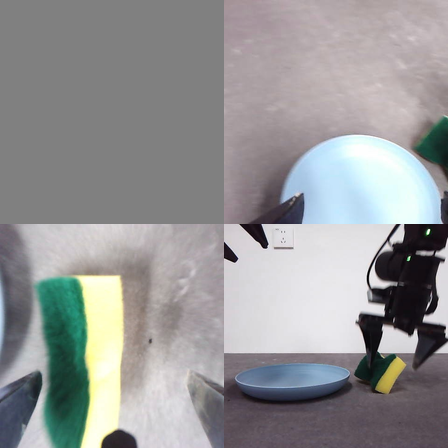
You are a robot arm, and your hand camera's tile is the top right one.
Q: Across and up/down, how far is the plate at (363, 209) from where the TCP is pointing, in centimetres? Roughly is fine.
A: left: 1 centimetre, then down: 14 centimetres
Q: camera to the plate at (363, 209) distance pls
Use centimetres. Roughly is fine.
A: 37 centimetres
